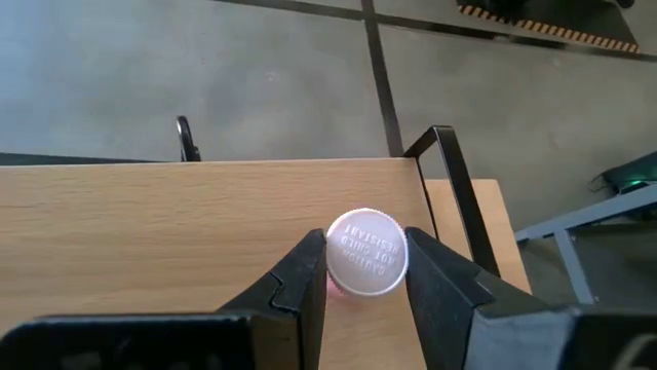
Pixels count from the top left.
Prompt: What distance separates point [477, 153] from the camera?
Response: ~1.6 meters

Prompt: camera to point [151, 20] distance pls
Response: ~1.3 meters

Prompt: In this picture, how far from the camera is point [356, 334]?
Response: ~0.2 meters

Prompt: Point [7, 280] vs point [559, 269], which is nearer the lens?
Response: point [7, 280]

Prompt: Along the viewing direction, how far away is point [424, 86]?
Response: ~1.6 meters

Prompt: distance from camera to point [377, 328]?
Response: ~0.2 meters

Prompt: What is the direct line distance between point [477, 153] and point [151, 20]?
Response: ~1.5 meters

